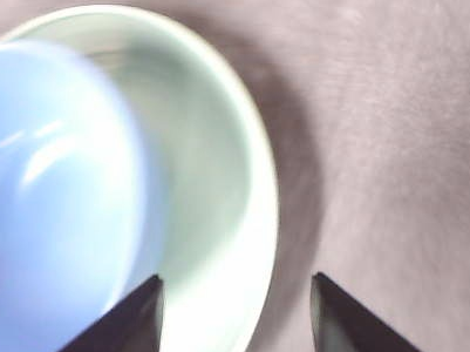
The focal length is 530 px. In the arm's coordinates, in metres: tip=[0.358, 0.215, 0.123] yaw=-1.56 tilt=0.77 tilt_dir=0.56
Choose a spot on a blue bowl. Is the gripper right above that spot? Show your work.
Blue bowl: at (18, 212)
Where the gripper would land: (342, 299)
Offset right in the image ≈ -0.147 m
Offset up in the image ≈ 0.039 m
Image right, in the arm's axes = (cos(yaw), sin(yaw)) = (cos(-1.56), sin(-1.56)) = (0.011, -1.000)
Image up, in the arm's axes = (-sin(yaw), cos(yaw)) = (1.000, 0.011)
Move = offset right × image right + offset up × image up = -0.147 × (0.011, -1.000) + 0.039 × (1.000, 0.011) = (0.037, 0.147) m
New position = tip + move = (0.358, 0.215) + (0.037, 0.147) = (0.395, 0.362) m
Length of the move = √(0.037² + 0.147²) = 0.152 m
Lined up (within 0.02 m)? 0.152 ≥ 0.02, so no
